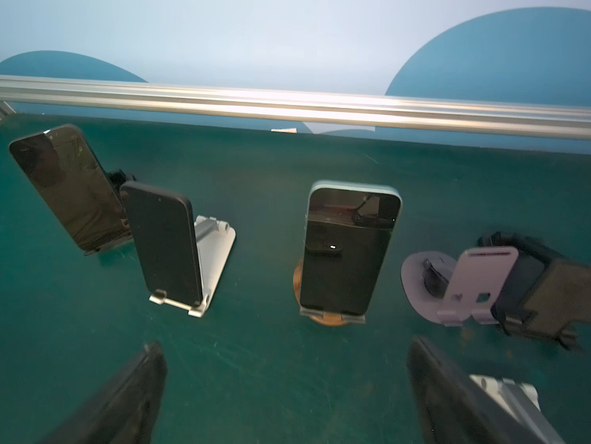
If the robot picked up the black phone seen at (68, 188), would it need to carry it left or right to reach the empty black stand seen at (557, 294)?
=> right
With the white stand seen at (216, 250) as the reference, is the teal-edged phone seen at (349, 250) to its left or right in the image?
=> right
in the photo, which way should the gripper shift sideways to get out of the way of the empty purple stand seen at (474, 288)?
=> left
Would the gripper fingertips overshoot the black phone seen at (68, 188) given a forward move of 20 inches? Return a boolean.
=> true
For reaching the black phone seen at (68, 188), does the empty purple stand seen at (474, 288) go up or down in the picture?
=> up
